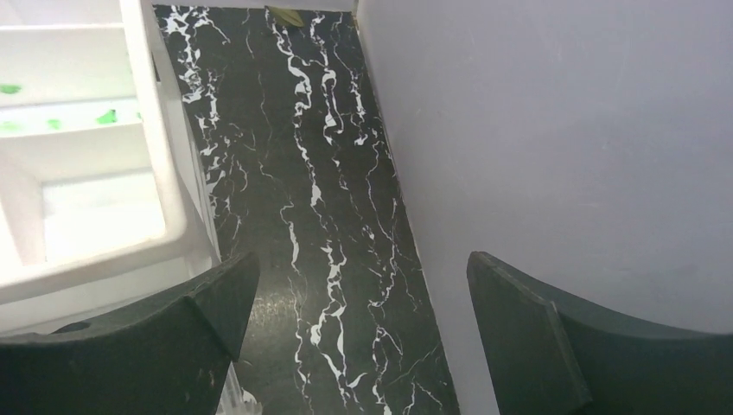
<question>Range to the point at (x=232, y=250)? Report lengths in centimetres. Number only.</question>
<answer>40.9</answer>
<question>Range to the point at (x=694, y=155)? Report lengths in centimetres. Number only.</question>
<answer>14.9</answer>
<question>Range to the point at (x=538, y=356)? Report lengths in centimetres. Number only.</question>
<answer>8.9</answer>
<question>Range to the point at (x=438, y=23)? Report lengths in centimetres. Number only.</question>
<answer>33.5</answer>
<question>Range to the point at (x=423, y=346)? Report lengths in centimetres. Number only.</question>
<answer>42.5</answer>
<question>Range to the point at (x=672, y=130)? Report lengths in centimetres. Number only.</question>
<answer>15.6</answer>
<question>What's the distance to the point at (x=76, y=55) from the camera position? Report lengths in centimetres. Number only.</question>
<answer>19.3</answer>
